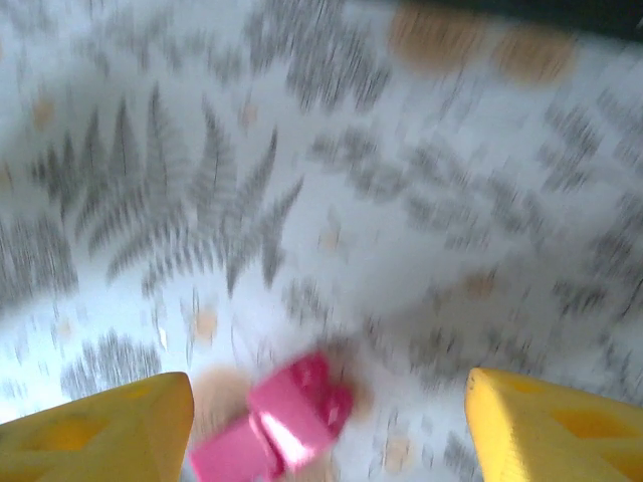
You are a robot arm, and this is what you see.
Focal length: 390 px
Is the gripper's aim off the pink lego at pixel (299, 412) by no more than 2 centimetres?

no

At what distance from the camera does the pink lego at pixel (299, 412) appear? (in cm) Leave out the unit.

13.5

